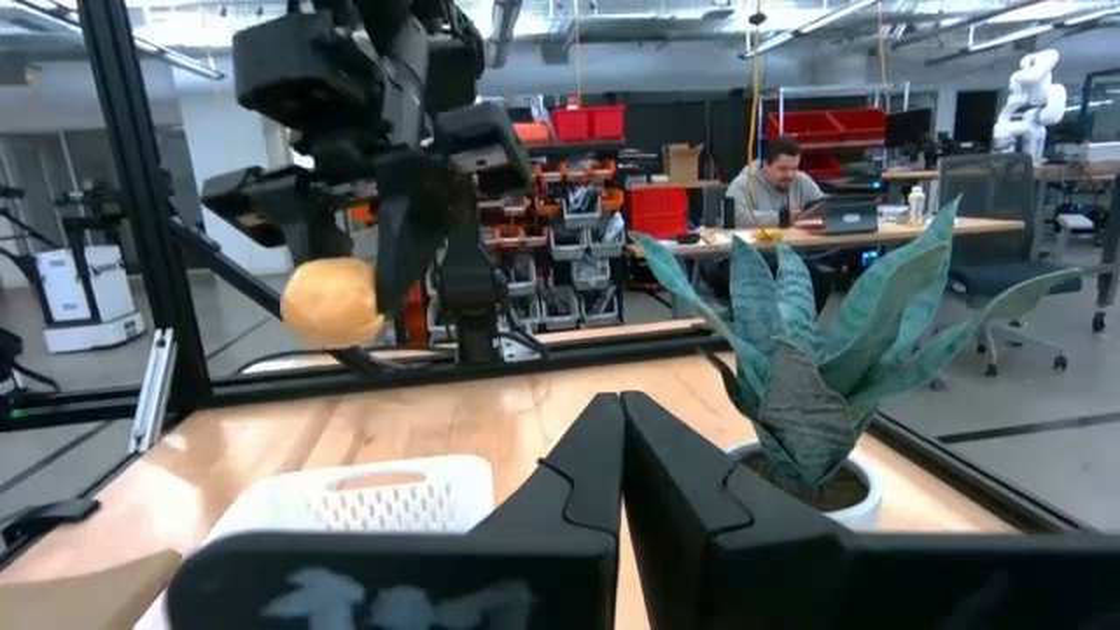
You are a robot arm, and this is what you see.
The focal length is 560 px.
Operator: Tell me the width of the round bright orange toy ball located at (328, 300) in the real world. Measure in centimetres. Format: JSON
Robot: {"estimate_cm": 4.2}
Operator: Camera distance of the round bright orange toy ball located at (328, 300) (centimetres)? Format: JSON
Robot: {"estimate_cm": 25.8}
